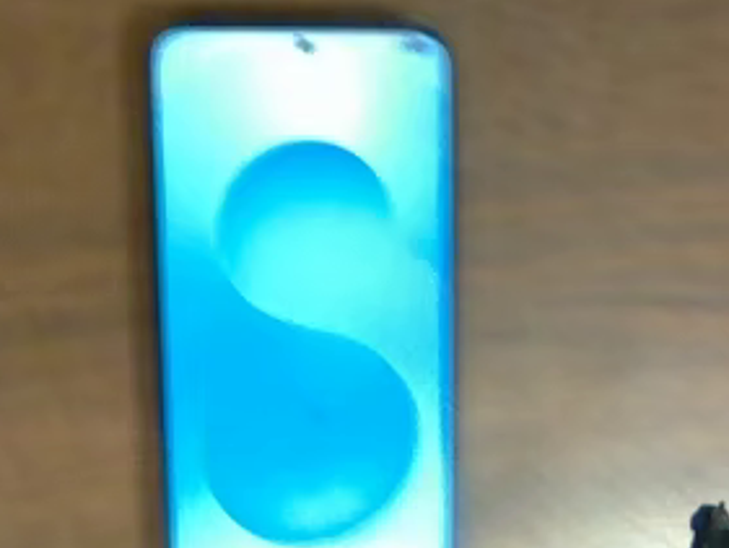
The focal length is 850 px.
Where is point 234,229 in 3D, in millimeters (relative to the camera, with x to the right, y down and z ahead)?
(-32, -11, 205)

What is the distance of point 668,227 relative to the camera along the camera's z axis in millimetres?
243

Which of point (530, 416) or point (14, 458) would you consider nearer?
point (14, 458)

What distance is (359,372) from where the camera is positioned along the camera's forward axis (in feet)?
0.710

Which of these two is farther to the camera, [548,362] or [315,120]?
[548,362]

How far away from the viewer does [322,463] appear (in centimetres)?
21.6

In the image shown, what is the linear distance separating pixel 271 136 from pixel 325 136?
0.045ft

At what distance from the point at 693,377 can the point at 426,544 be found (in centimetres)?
9.1

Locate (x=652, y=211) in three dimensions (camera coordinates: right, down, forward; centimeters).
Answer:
(8.0, -1.7, 24.2)

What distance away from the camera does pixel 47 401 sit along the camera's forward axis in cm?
20.3

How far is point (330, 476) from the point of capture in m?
0.217

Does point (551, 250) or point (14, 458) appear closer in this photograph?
point (14, 458)

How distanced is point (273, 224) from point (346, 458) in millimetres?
63

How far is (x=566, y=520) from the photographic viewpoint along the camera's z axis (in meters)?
0.243

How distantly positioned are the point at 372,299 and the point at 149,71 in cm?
7.9

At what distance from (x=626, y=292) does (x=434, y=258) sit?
2.34 inches

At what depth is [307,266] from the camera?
211mm

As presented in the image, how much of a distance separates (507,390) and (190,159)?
10.6 centimetres

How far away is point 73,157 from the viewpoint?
0.200 meters

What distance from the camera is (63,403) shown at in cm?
20.4

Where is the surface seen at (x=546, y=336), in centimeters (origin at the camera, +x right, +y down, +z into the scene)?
(4.9, 1.7, 23.6)
